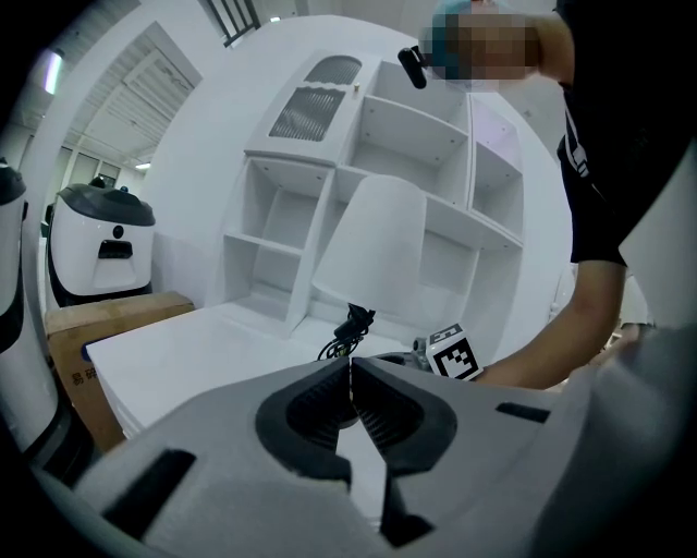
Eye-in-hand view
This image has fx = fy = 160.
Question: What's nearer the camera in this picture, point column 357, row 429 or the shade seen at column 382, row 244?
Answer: The nearer one is the shade seen at column 382, row 244.

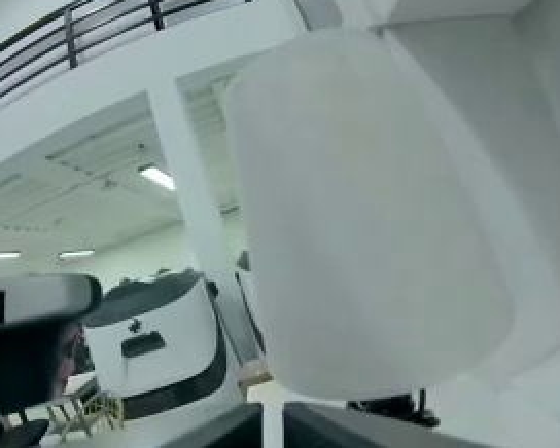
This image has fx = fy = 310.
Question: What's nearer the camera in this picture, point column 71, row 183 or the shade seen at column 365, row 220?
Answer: The nearer one is the shade seen at column 365, row 220.

